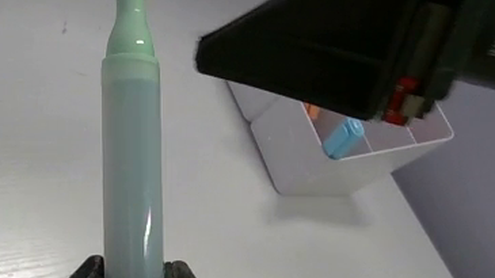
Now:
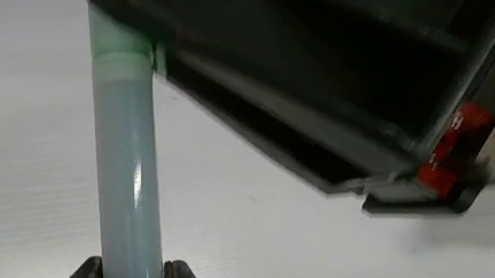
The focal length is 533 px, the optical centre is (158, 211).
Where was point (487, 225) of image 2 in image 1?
[319, 204]
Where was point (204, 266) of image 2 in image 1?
hidden
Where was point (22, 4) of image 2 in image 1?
out of view
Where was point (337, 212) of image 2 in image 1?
[213, 185]
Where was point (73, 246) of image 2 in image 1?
out of view
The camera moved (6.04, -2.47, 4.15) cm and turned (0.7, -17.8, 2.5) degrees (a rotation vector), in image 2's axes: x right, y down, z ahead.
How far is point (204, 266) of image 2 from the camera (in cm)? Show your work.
Same point in image 1: hidden, so can't triangulate
Depth by eye ≈ 35.7 cm
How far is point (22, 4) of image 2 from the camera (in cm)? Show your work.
Same point in image 1: out of view, so can't triangulate
Depth by eye ≈ 43.4 cm
